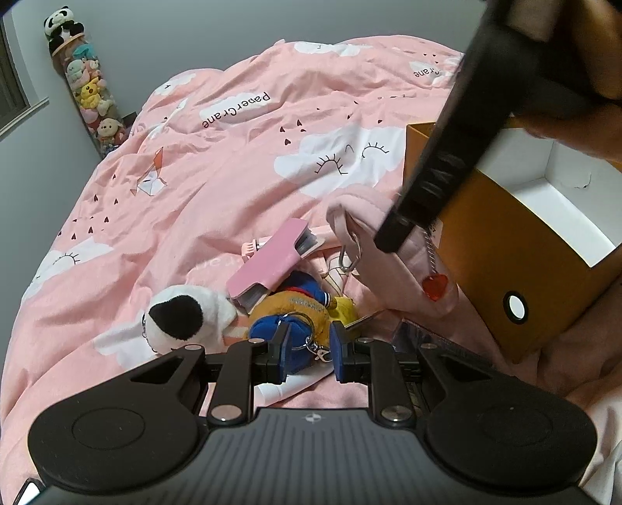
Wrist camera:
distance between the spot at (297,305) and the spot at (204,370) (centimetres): 14.5
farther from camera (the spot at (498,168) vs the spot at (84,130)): spot at (84,130)
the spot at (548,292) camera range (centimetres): 13.8
